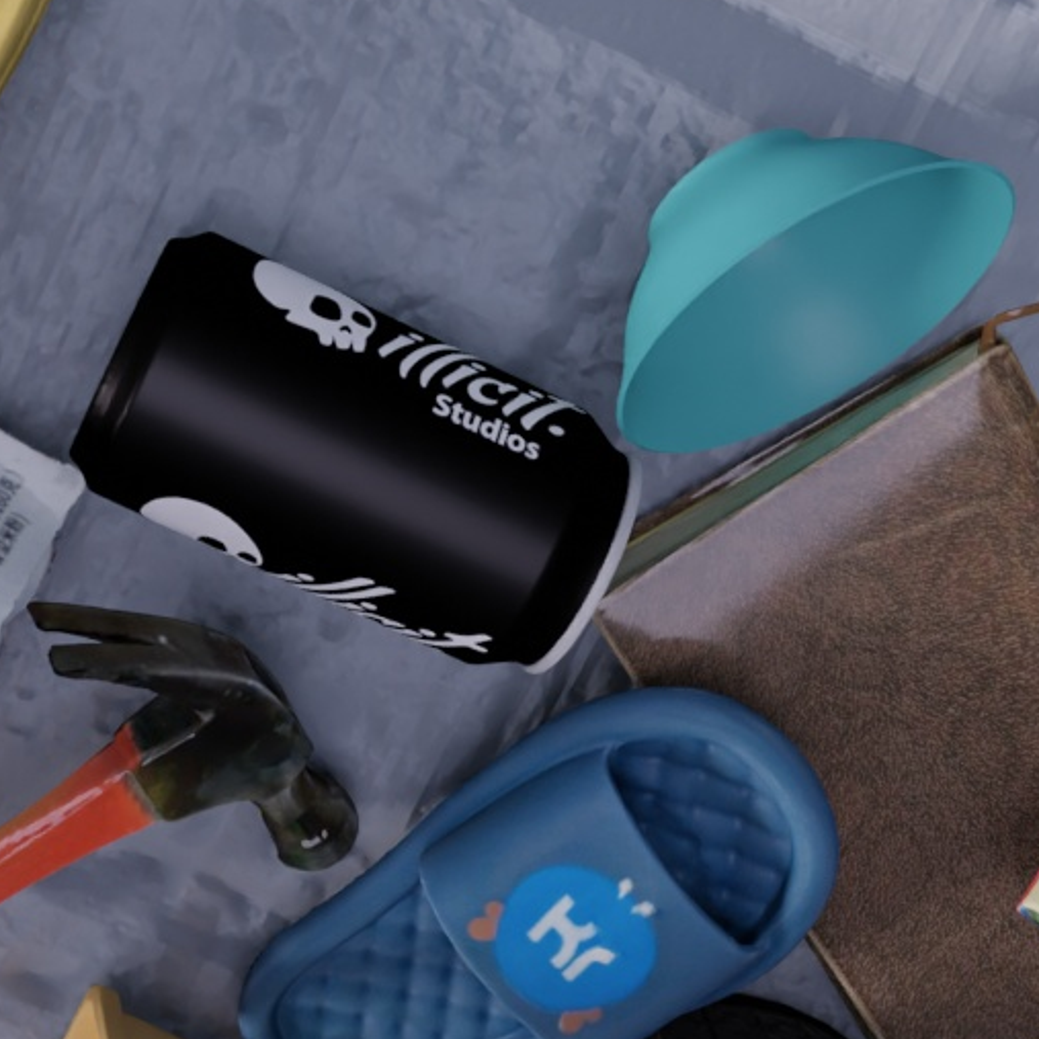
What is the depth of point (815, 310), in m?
0.498
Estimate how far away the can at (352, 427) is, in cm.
53.0
